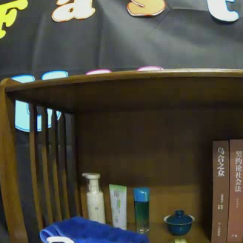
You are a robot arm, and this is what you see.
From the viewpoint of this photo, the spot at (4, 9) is 1200 millimeters away.
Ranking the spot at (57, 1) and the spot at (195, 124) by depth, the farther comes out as the spot at (57, 1).
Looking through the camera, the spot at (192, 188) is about 621 millimeters away.
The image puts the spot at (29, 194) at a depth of 974 millimeters.
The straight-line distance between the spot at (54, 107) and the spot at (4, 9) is 1149 millimeters.
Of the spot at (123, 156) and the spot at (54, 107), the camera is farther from the spot at (123, 156).
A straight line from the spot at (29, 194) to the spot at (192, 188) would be 717 millimeters long.
